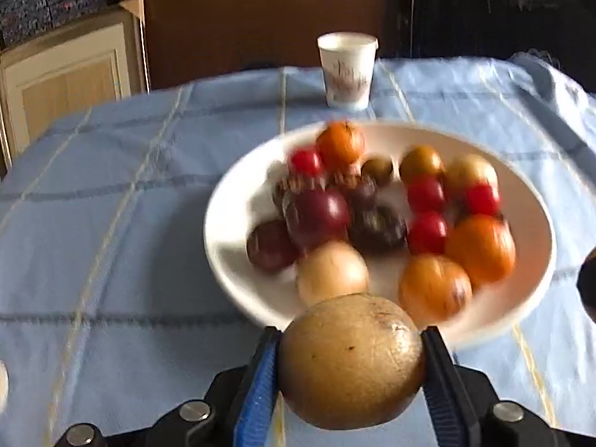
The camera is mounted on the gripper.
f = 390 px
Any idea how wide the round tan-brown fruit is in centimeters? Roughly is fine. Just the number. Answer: 4
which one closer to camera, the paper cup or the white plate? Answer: white plate
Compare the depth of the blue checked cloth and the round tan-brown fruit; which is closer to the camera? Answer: round tan-brown fruit
